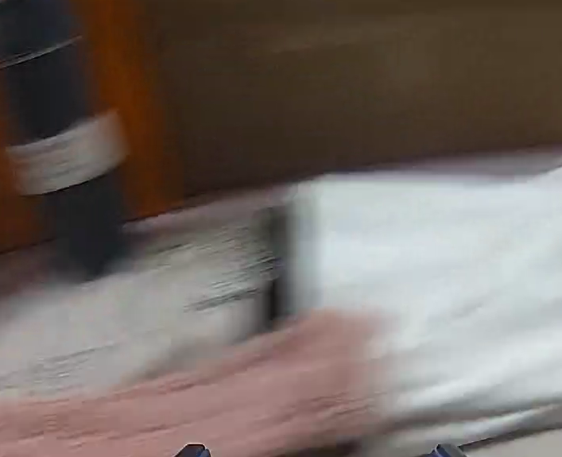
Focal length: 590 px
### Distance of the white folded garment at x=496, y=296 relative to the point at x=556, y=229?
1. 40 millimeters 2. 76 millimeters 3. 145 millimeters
2

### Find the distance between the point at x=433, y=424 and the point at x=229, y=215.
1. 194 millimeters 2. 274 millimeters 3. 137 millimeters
2

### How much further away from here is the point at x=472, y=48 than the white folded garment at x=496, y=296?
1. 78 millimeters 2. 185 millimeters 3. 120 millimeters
2

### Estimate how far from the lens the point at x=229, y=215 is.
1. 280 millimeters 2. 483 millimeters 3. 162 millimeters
2

